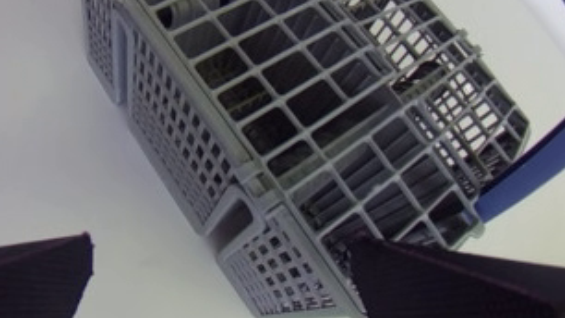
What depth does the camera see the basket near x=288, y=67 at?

16.1 cm, roughly.

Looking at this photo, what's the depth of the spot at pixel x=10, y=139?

About 22.2 cm from the camera.

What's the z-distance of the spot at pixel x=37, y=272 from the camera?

Close to 7.6 cm.

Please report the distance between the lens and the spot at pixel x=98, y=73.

Somewhere near 25.0 cm.

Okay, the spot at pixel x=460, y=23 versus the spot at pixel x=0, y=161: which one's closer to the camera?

I'd say the spot at pixel x=0, y=161.

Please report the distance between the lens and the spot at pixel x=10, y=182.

Approximately 21.3 cm.

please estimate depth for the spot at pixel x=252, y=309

22.9 cm or so.

